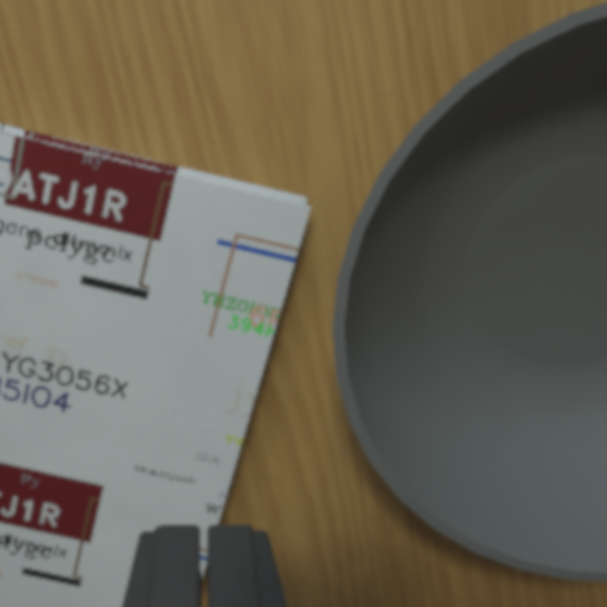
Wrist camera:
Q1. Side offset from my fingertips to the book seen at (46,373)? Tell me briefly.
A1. Approximately 4.9 cm to the left.

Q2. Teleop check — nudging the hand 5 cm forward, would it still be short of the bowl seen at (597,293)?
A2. yes

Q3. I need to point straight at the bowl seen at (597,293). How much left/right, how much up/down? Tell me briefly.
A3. Jog 12.1 cm to the right and 0.3 cm up.

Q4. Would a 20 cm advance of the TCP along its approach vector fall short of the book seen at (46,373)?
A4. no

